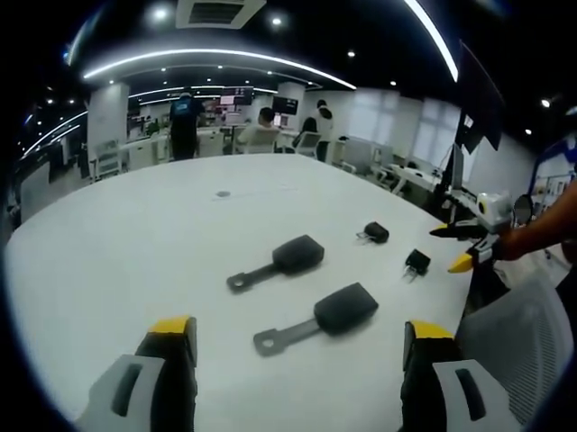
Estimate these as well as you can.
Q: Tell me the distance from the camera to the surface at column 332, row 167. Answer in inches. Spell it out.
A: Forty-one inches
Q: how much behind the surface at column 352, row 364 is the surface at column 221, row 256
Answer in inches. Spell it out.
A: Five inches
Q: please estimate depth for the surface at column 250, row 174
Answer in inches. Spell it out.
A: Twenty-seven inches
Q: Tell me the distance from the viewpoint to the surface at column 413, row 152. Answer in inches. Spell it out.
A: One hundred forty-one inches
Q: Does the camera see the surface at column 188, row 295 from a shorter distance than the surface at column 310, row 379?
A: No
